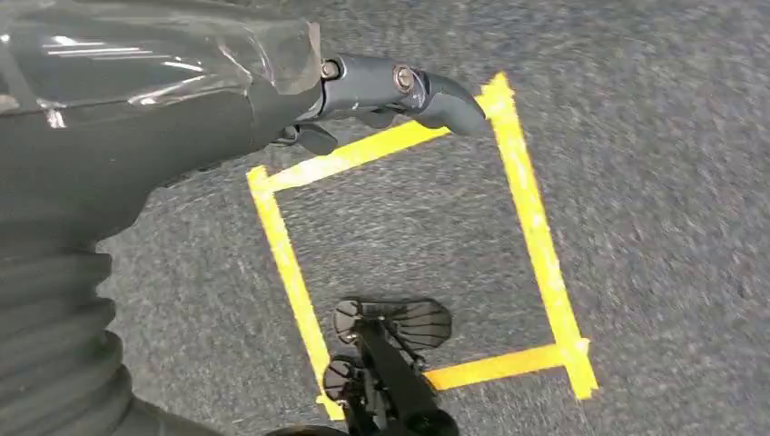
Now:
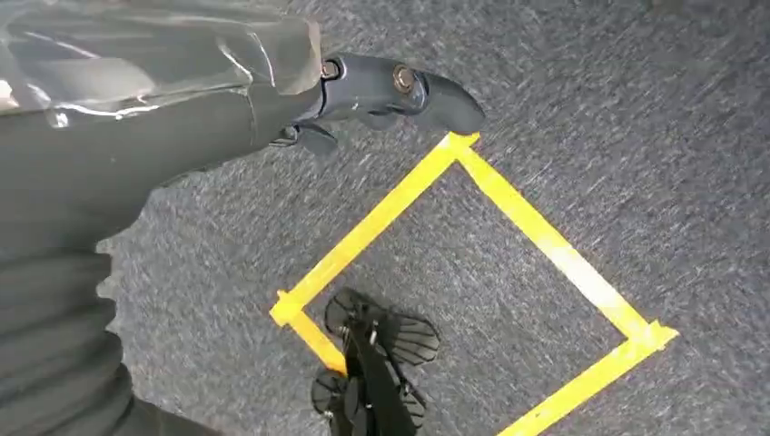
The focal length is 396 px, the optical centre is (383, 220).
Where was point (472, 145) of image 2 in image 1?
hidden
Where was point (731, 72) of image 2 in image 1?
out of view
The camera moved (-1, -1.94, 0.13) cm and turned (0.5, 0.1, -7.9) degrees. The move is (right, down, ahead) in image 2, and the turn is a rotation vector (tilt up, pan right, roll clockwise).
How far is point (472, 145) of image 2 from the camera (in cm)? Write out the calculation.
In image 1: hidden, so can't triangulate
Estimated depth: about 33.0 cm
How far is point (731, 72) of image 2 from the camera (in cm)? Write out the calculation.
In image 1: out of view, so can't triangulate
Estimated depth: about 29.5 cm
